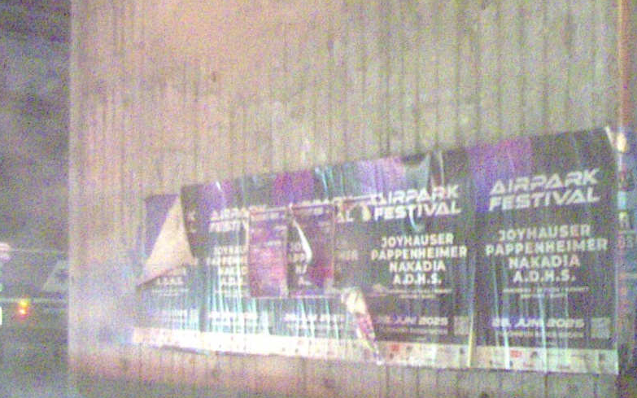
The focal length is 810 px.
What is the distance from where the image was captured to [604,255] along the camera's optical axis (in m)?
2.70

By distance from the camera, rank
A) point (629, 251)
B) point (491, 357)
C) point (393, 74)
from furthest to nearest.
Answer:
point (393, 74)
point (491, 357)
point (629, 251)

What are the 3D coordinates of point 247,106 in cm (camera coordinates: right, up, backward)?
(-34, 44, -413)

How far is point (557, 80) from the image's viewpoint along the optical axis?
9.49ft

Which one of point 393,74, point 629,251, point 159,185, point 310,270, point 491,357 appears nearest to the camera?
point 629,251

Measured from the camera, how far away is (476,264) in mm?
3077

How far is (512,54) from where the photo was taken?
305 cm

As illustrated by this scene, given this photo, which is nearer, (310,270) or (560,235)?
(560,235)

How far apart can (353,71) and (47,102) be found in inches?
529

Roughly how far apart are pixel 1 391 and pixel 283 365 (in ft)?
31.3

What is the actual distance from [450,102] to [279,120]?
3.24ft

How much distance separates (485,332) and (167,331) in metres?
2.02

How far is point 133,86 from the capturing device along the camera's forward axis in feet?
15.8

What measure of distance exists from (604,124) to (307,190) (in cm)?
147

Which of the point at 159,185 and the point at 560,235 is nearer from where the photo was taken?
the point at 560,235

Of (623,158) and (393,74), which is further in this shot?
(393,74)

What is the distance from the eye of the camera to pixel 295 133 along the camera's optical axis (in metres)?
3.88

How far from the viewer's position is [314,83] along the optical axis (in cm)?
380

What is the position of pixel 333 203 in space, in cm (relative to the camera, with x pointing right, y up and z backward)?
(8, -3, -364)

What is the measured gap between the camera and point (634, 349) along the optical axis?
2.59 metres

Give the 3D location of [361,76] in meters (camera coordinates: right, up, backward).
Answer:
(0.20, 0.51, -3.58)

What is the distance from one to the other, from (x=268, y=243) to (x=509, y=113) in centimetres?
143

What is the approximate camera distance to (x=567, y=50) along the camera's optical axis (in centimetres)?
289
